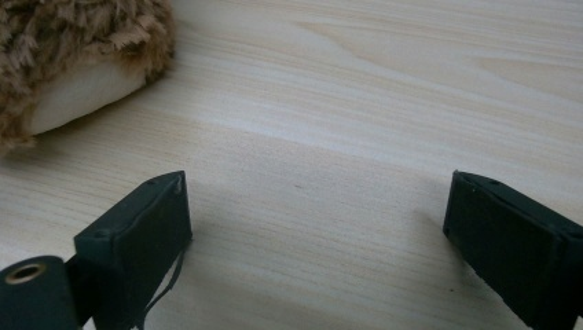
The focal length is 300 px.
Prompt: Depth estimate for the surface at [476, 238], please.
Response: 3.1 in

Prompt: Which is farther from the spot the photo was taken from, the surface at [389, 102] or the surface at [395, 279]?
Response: The surface at [389, 102]

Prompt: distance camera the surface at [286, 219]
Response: 4.0 in

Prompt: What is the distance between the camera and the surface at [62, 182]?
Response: 4.3 in

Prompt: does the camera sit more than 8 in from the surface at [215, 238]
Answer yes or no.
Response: No

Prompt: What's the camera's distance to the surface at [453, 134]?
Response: 4.7 in

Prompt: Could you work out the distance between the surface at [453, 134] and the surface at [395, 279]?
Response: 2.5 in

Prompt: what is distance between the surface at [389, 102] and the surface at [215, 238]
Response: 3.5 in

